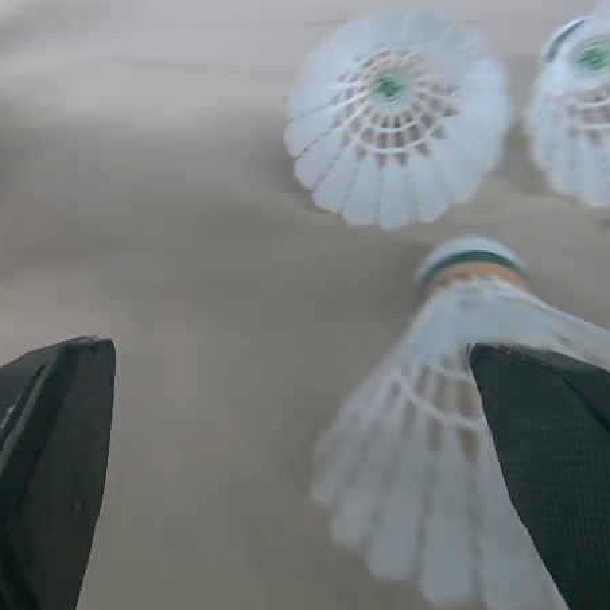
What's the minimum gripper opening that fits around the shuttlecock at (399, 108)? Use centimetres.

8 cm

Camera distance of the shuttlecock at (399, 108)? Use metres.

0.19 m

